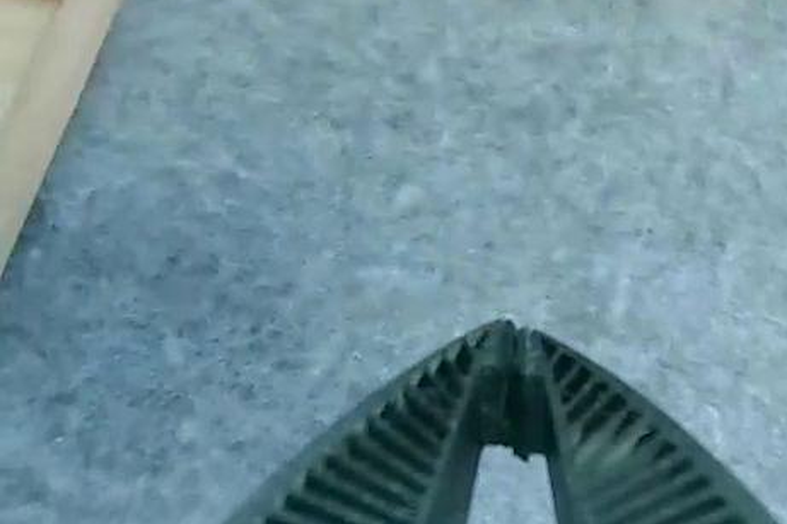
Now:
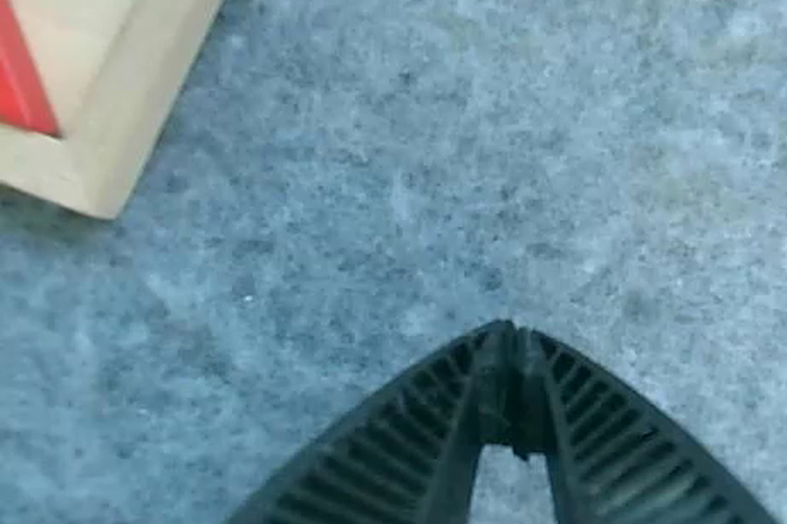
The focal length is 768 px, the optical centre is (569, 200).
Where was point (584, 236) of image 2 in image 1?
[316, 352]
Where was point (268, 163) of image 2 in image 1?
[67, 337]
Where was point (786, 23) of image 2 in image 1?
[444, 188]
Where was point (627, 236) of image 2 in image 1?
[348, 346]
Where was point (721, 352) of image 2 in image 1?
hidden
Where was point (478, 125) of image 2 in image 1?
[230, 286]
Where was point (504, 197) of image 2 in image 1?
[253, 334]
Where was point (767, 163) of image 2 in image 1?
[442, 281]
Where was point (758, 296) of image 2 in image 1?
hidden
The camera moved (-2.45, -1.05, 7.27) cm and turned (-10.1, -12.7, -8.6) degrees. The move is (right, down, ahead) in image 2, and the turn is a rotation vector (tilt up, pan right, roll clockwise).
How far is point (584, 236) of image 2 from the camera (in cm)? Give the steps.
In image 1: (316, 352)
Lens distortion: small
With the camera's turn undone = (316, 352) rotated by (10.1, 12.7, 8.6) degrees = (488, 186)
Parallax in x = 488 − 584 = -96 px
Pixels from centre = 488 − 569 = -81 px
Depth = (focal length × move right − pixels from centre × move ahead) ÷ parallax = (768 × (-2.45) − (-81) × 7.27) ÷ (-96) = (-1881.6 − (-588.87)) ÷ (-96) = -1292.73 ÷ (-96) = 13.5 cm
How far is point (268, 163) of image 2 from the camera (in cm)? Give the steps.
In image 1: (67, 337)
Lens distortion: small
With the camera's turn undone = (67, 337) rotated by (10.1, 12.7, 8.6) degrees = (281, 137)
Parallax in y = 137 − 163 = -26 px
Pixels from centre = 137 − 200 = -63 px
Depth = (focal length × move down − pixels from centre × move ahead) ÷ parallax = (768 × (-1.05) − (-63) × 7.27) ÷ (-26) = (-806.4 − (-458.01)) ÷ (-26) = -348.39 ÷ (-26) = 13.4 cm
